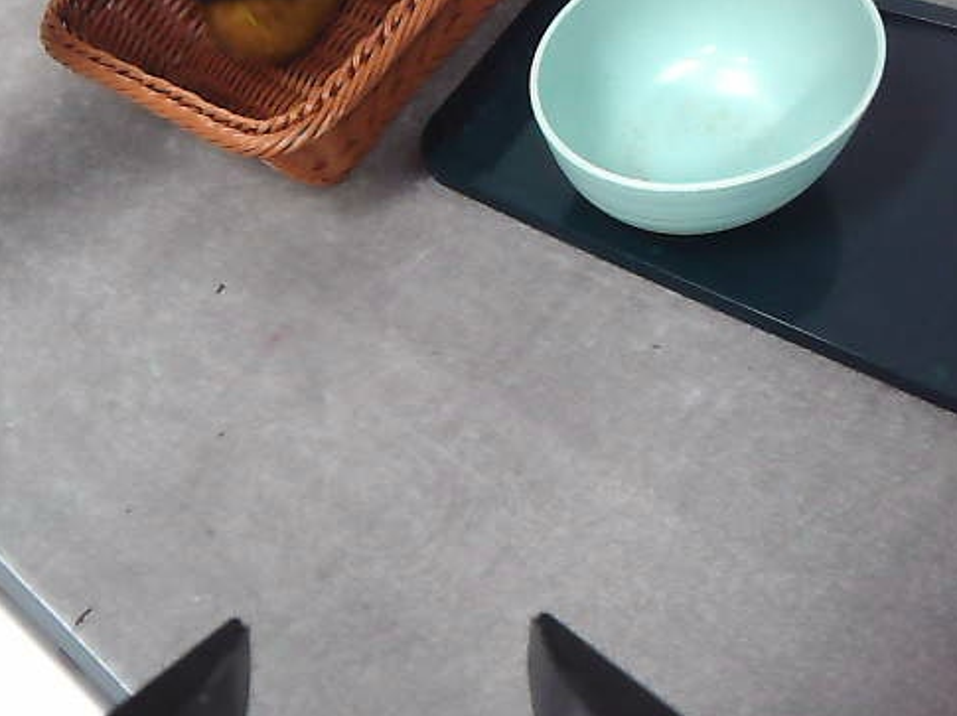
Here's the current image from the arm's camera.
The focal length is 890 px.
How far would the fingers have to move in a straight line to touch the black plate located at (x=900, y=257) (centimeters)? Reply in plain English.
About 29.1 cm straight-line.

How far would the fingers have to move in a straight line to touch the teal bowl located at (x=703, y=83) (centimeters)? Reply in plain English.
About 33.8 cm straight-line.

How far would the fingers have to move in a straight line to touch the yellowish fruit located at (x=259, y=20) (centimeters)? Reply in plain English.
About 37.7 cm straight-line.

